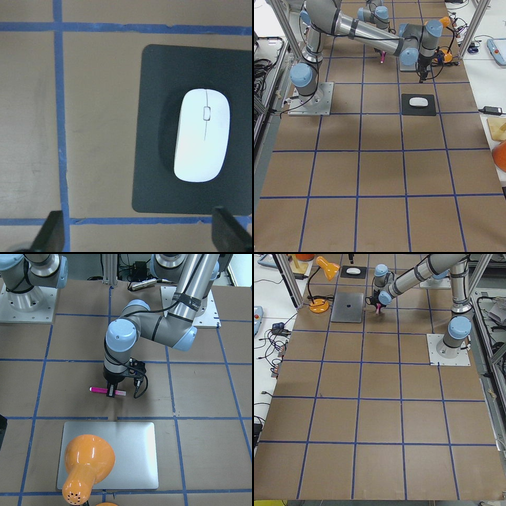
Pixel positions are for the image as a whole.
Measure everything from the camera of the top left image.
The spot at pixel 106,163 sits 11.9 inches from the camera.
The camera sees the spot at pixel 170,85 at a depth of 11.3 inches.
From where the picture was taken, the spot at pixel 116,161 is about 11.9 inches away.
The camera sees the mouse at 203,135 at a depth of 10.9 inches.
